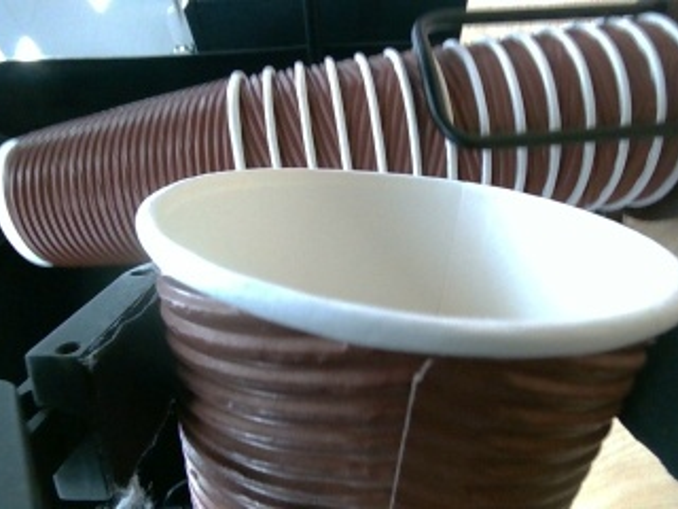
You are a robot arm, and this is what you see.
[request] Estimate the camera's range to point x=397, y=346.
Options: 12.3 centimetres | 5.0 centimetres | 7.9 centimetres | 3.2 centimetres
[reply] 5.0 centimetres
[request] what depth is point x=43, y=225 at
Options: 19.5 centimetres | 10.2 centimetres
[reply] 19.5 centimetres
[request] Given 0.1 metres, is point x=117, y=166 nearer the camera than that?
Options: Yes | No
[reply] No
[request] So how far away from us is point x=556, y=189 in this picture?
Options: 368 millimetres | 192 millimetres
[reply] 192 millimetres
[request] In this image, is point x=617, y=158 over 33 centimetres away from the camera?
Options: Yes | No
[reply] No
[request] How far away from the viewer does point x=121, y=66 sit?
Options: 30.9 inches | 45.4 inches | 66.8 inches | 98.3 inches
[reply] 45.4 inches
